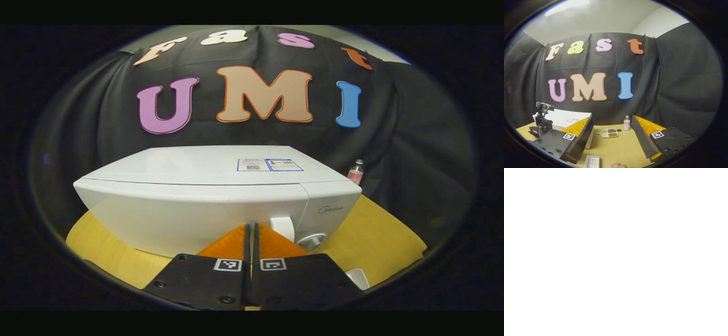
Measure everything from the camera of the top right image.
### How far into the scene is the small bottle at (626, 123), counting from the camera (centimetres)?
58.4

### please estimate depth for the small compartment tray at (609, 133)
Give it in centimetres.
53.9

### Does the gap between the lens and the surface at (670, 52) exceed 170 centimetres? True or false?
False.

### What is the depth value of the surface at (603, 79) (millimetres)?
757

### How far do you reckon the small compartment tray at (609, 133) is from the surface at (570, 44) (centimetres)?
126.0

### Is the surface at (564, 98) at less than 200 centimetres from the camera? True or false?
True.

